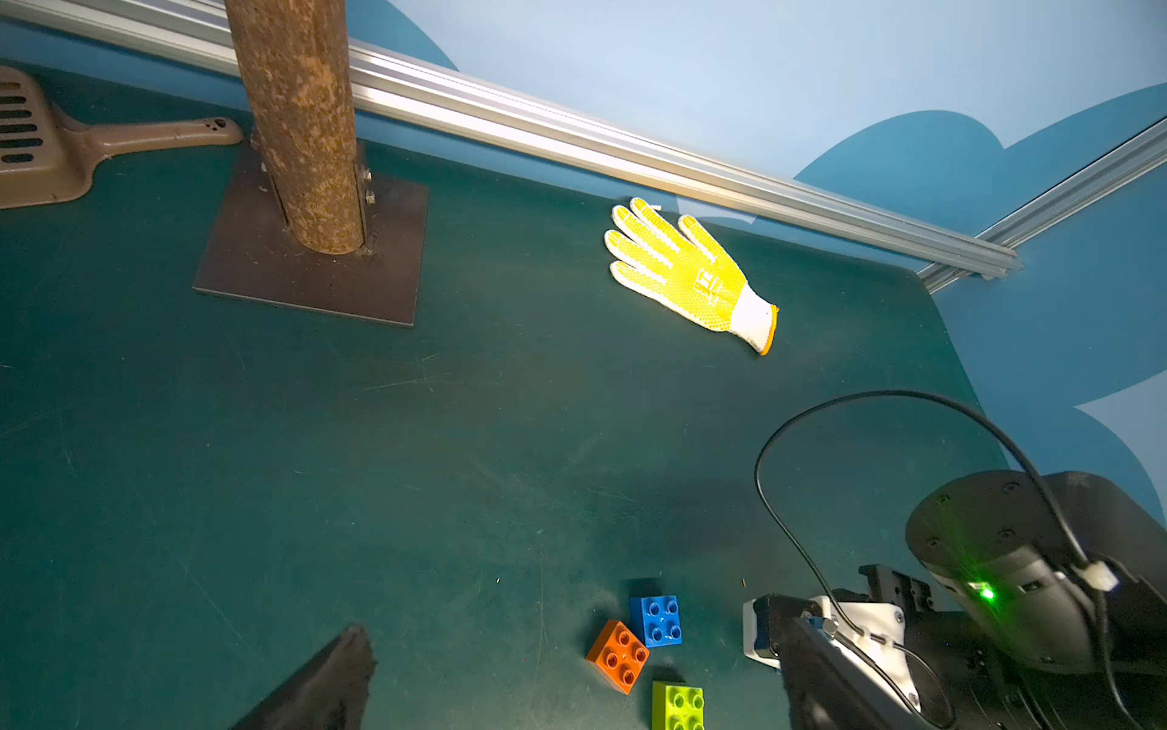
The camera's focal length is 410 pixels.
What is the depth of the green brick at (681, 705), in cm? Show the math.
Real size ~ 3.7 cm
Opposite edges: (653, 705), (703, 705)
Size in the image = 703 - 653 = 50 px
Depth = focal length * real size / size in the image = 410 * 3.7 / 50 = 30.3 cm
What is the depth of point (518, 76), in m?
0.372
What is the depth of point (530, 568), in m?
0.298
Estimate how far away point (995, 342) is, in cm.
60.0
